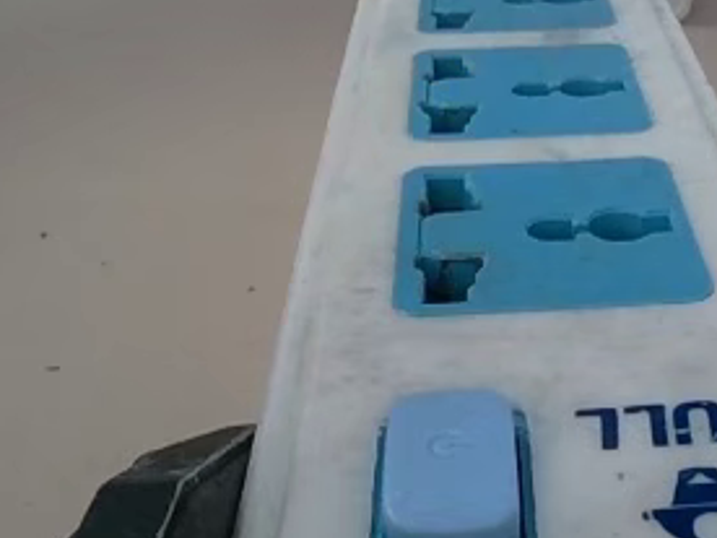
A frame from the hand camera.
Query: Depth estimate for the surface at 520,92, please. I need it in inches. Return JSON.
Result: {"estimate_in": 6}
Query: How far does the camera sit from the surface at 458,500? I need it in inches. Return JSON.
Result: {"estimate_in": 3}
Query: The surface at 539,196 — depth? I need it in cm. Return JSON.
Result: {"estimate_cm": 12}
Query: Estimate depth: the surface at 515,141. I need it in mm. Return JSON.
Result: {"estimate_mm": 130}
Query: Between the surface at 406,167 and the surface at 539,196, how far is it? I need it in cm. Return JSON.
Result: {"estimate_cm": 2}
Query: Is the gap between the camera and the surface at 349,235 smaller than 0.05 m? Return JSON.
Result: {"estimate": false}
